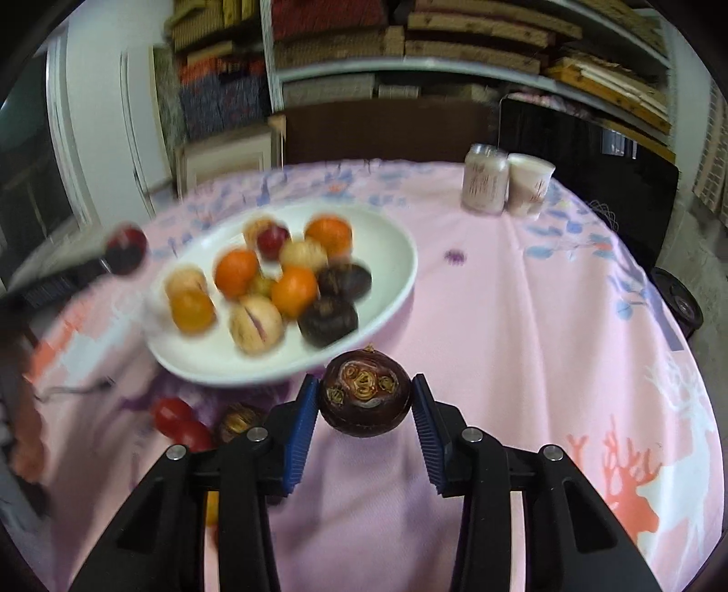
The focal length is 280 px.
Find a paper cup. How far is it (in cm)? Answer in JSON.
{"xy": [532, 173], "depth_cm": 29.8}
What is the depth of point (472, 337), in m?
0.204
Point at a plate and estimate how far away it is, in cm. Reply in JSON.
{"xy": [208, 358], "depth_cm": 19.3}
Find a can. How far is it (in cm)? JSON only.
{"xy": [486, 163], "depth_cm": 30.7}
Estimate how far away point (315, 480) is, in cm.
13.7
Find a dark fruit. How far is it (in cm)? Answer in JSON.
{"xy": [365, 389], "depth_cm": 10.7}
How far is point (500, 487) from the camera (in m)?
0.051
